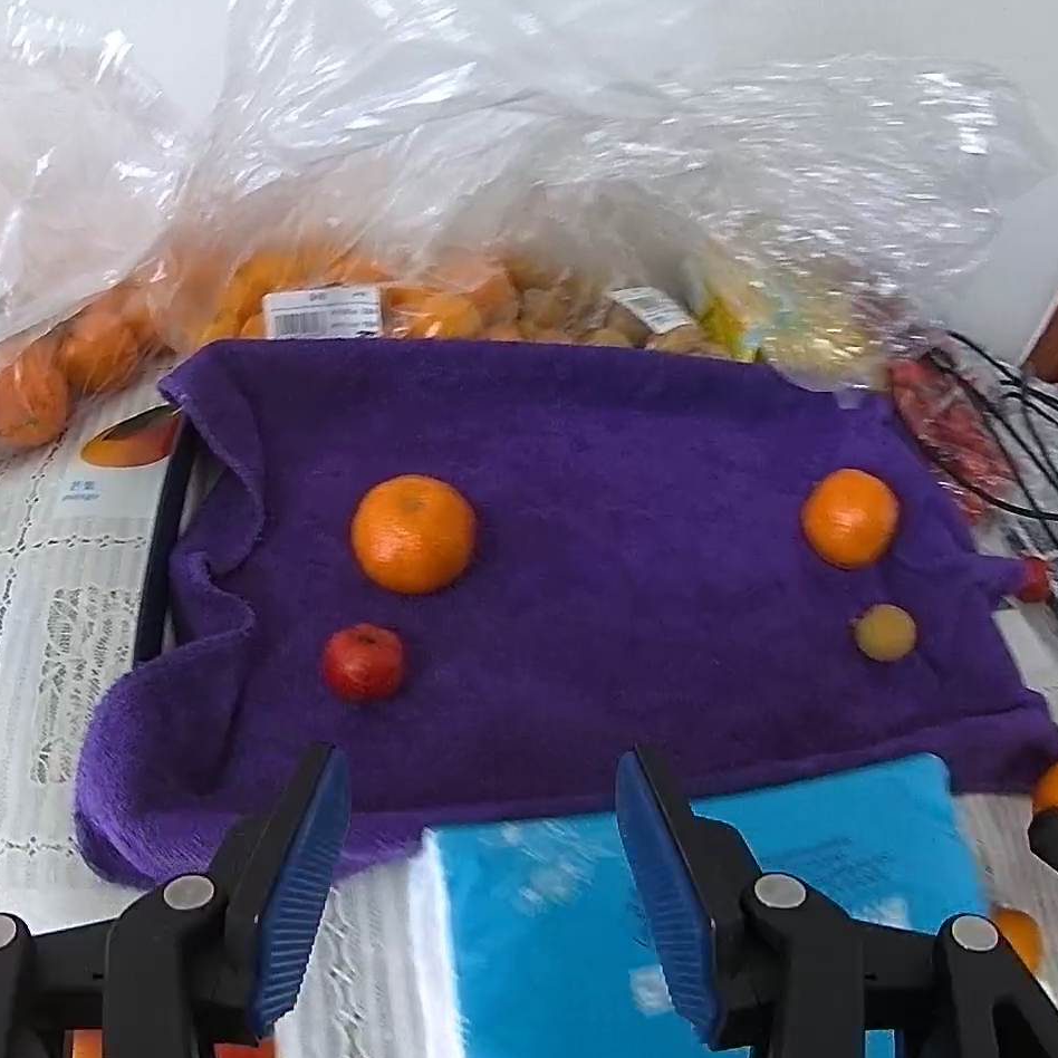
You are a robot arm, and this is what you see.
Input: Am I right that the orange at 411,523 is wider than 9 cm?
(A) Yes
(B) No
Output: (B)
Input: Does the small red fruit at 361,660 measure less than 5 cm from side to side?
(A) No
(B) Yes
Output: (B)
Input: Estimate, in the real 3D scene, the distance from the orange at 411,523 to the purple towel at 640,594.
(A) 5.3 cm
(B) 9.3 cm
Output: (B)
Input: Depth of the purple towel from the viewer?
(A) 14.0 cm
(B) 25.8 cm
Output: (B)
